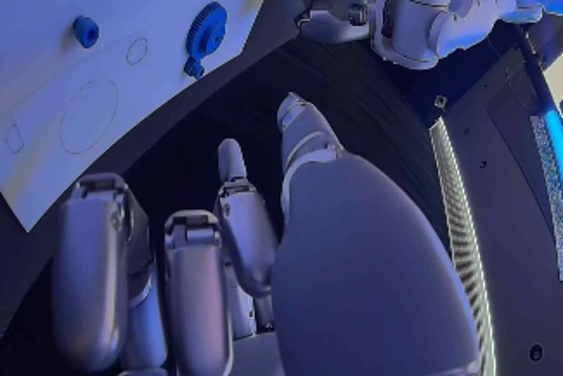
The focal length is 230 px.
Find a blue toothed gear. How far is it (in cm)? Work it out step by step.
Pixel: (207, 30)
Edges: (186, 72), (220, 5)
Size in the image = √((220 − 186)² + (72 − 5)²) = 75 px
True size ≈ 7.6 cm
Distance = focal length × true size / size in the image = 230 × 7.6 / 75 = 23.3 cm
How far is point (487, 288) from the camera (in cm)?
157.5
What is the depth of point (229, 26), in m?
0.299
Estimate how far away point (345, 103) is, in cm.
163.2
